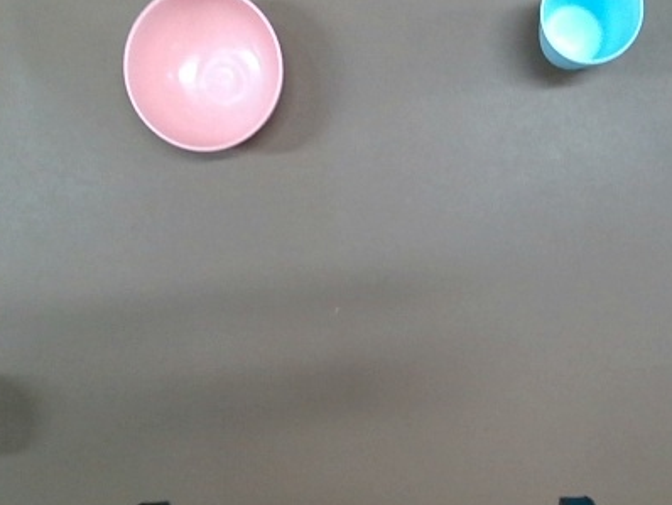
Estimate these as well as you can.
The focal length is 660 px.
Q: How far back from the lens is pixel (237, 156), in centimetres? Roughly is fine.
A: Roughly 61 cm.
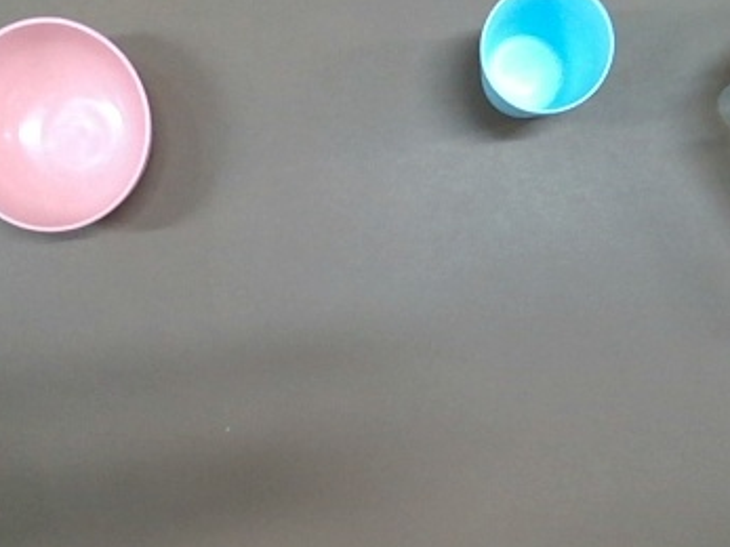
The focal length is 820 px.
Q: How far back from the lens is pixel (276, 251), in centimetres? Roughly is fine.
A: Roughly 57 cm.
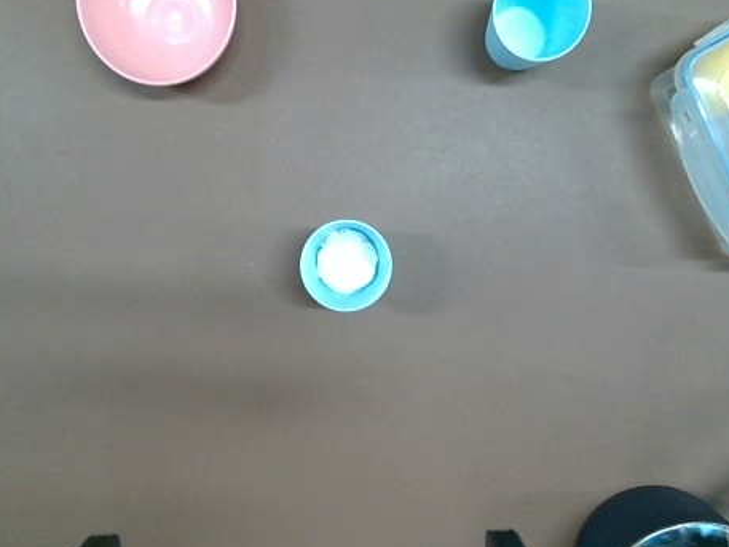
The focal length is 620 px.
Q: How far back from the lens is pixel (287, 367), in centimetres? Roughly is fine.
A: Roughly 61 cm.
